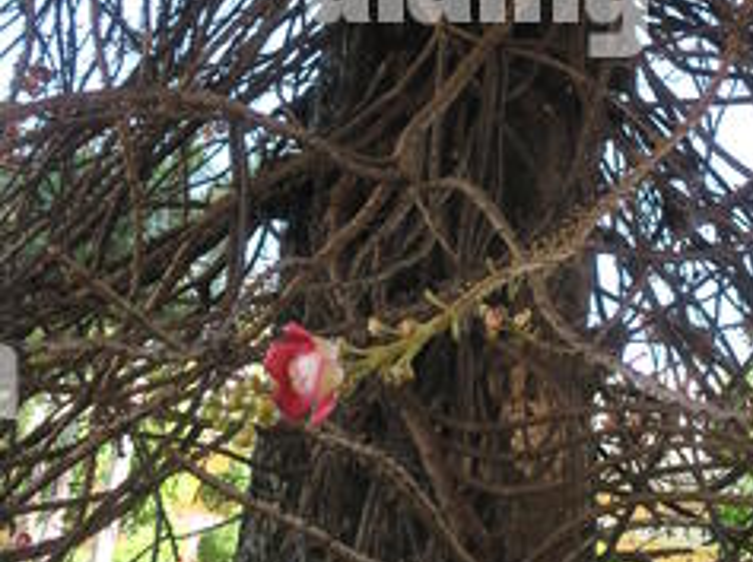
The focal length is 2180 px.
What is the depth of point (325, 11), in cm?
321.7
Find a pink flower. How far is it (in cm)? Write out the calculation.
Location: (303, 373)
Endpoints: (293, 322), (316, 423)
Size in the image = √((316 - 293)² + (423 - 322)²) = 104 px
Physical size ≈ 11.5 cm
Distance = focal length × physical size / size in the image = 2180 × 11.5 / 104 = 241.1 cm
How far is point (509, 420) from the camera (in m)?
2.81
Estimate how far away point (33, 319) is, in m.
2.88
